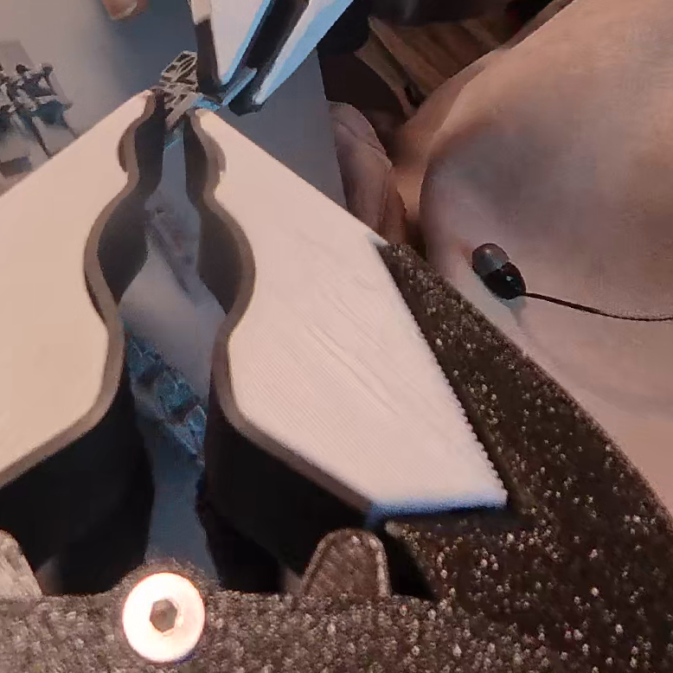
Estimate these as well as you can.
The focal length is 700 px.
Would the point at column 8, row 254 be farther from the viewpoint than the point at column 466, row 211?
no
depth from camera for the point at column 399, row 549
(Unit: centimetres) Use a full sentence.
Looking through the camera, the point at column 399, row 549 is about 7 centimeters away.
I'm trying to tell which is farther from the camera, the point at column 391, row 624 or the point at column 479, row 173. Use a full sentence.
Between the point at column 479, row 173 and the point at column 391, row 624, the one that lies farther from the camera is the point at column 479, row 173.
